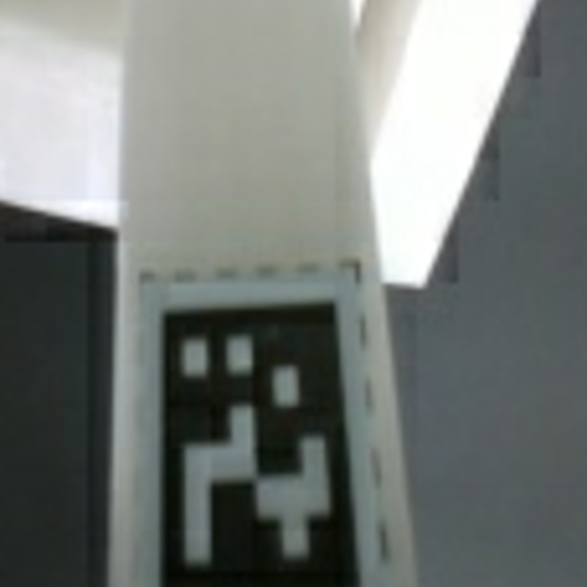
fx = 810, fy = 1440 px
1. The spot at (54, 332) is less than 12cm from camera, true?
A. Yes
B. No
B. No
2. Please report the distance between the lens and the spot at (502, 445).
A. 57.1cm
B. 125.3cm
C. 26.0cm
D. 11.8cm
C. 26.0cm
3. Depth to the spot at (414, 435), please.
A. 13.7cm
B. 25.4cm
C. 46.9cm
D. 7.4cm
B. 25.4cm
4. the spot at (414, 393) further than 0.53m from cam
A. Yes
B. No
B. No
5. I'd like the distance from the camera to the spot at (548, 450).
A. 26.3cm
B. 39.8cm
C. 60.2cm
A. 26.3cm
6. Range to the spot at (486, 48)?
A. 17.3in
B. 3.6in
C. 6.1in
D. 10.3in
C. 6.1in
